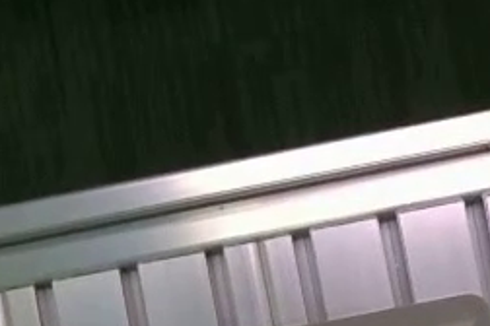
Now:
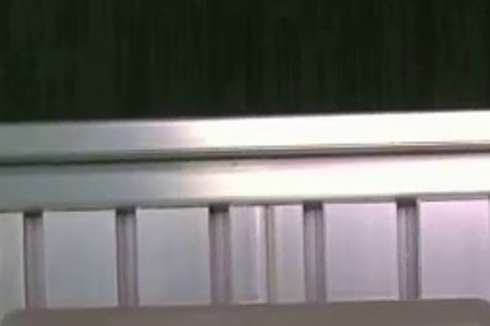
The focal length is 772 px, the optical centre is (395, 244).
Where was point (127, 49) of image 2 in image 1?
[107, 115]
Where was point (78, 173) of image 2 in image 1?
[79, 240]
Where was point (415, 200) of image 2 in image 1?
[394, 213]
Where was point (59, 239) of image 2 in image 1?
[71, 305]
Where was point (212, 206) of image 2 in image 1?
[208, 250]
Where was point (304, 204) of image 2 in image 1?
[292, 234]
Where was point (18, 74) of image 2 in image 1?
[6, 157]
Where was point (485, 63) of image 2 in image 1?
[453, 70]
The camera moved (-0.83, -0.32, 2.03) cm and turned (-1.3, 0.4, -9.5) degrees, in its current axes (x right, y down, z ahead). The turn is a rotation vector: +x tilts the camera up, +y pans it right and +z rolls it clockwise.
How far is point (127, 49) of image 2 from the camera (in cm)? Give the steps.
In image 1: (107, 115)
Lens distortion: small
With the camera's turn undone = (107, 115) rotated by (1.3, -0.4, 9.5) degrees = (126, 50)
Disparity in x = 126 - 127 = -1 px, too small to triangulate
Depth ≈ 112.2 cm
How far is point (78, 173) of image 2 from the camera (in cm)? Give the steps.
In image 1: (79, 240)
Lens distortion: small
With the camera's turn undone = (79, 240) rotated by (1.3, -0.4, 9.5) degrees = (79, 170)
Disparity in y = 170 - 173 = -3 px, too small to triangulate
Depth ≈ 32.4 cm
